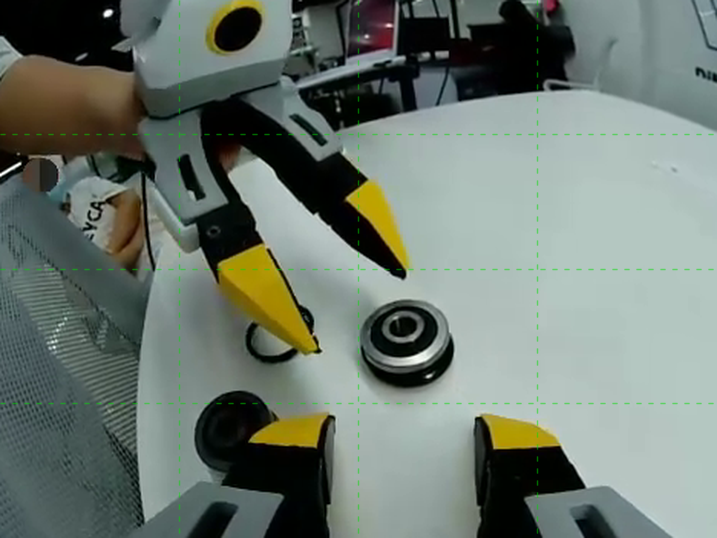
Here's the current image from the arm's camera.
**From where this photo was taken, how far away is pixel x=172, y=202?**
About 11.5 cm

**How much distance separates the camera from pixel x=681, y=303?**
About 12.4 cm

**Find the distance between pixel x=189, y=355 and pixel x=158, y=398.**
About 3.6 cm

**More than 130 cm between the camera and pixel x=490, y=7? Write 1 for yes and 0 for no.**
1

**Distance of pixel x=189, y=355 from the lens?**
About 18.6 cm

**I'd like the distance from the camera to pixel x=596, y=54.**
About 135.3 cm

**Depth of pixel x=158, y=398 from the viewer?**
About 16.2 cm

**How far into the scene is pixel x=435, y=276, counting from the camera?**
About 19.8 cm

